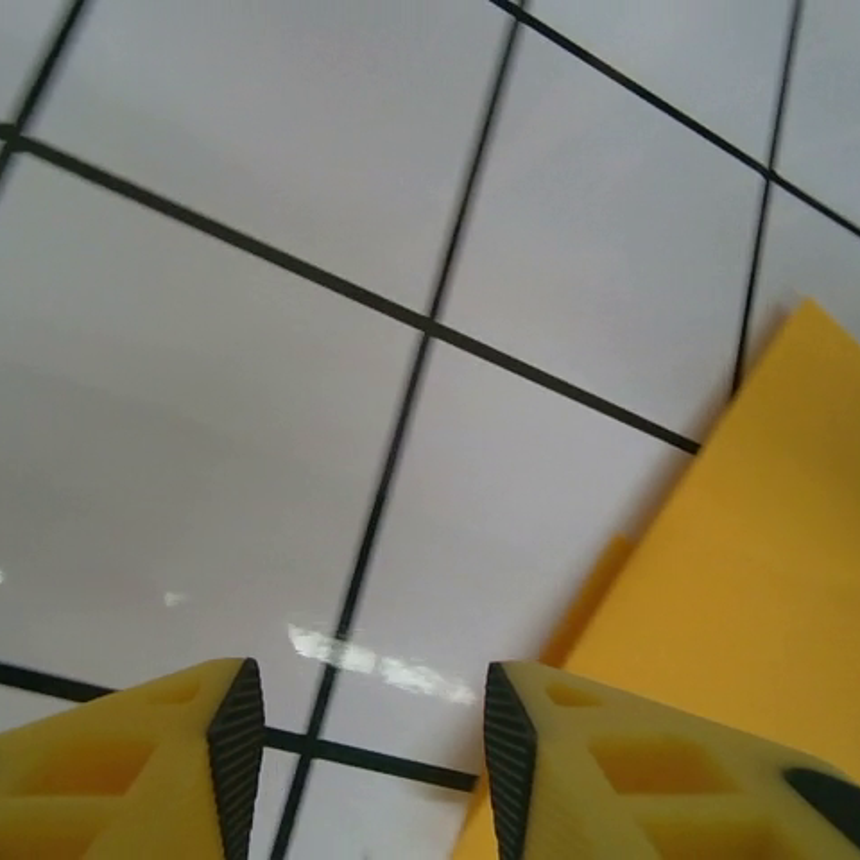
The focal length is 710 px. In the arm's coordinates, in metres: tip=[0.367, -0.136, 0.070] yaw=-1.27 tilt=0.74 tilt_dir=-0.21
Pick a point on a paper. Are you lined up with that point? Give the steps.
Paper: pixel (798, 593)
Going straight down, the gripper lands at: (255, 640)
Error right in the image ≈ 0.163 m
Error up in the image ≈ 0.006 m
Image right, in the arm's axes = (cos(yaw), sin(yaw)) = (cos(-1.27), sin(-1.27)) = (0.296, -0.955)
Image up, in the arm's axes = (-sin(yaw), cos(yaw)) = (0.955, 0.296)
Move = error right · image right + error up · image up = 0.163 · (0.296, -0.955) + 0.006 · (0.955, 0.296) = (0.054, -0.154) m
New position = tip + move = (0.367, -0.136) + (0.054, -0.154) = (0.421, -0.290) m
Length of the move = √(0.054² + (-0.154)²) = 0.163 m
Lined up (within 0.02 m)? 0.163 ≥ 0.02, so no
